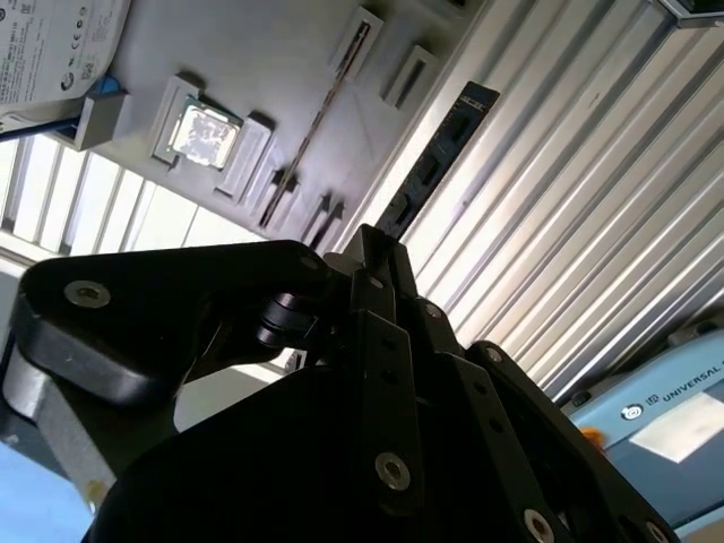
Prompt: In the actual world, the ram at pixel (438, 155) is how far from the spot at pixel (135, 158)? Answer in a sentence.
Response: The actual distance between the ram at pixel (438, 155) and the spot at pixel (135, 158) is close to 9.0 in.

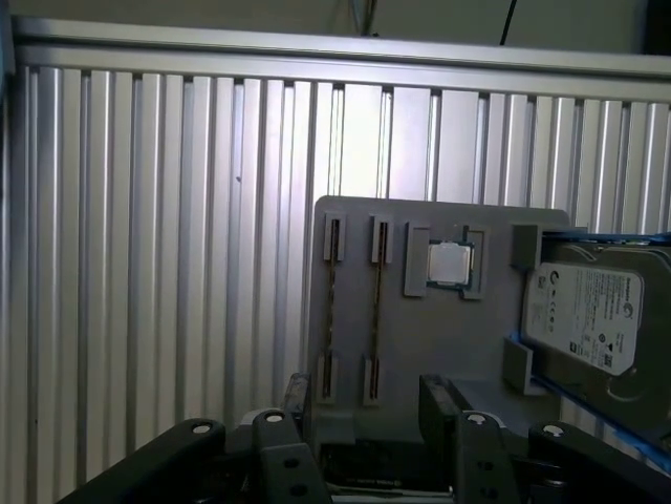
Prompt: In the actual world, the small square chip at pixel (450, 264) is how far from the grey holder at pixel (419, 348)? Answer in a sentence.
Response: The actual distance between the small square chip at pixel (450, 264) and the grey holder at pixel (419, 348) is close to 2.8 in.

